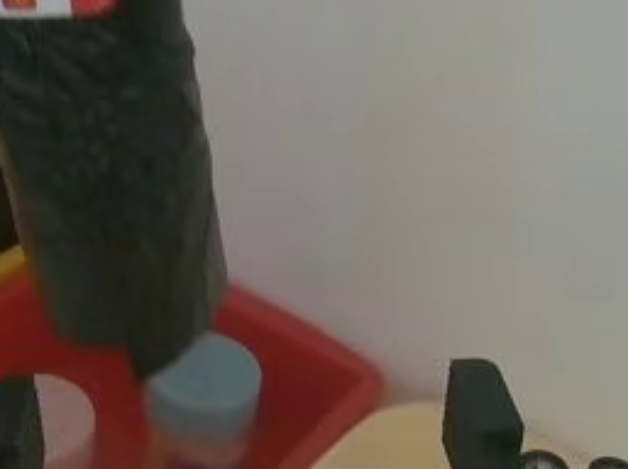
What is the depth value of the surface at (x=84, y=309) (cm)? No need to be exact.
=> 22 cm
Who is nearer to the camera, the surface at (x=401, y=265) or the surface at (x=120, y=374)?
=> The surface at (x=401, y=265)
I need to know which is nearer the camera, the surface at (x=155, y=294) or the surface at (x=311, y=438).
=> The surface at (x=155, y=294)
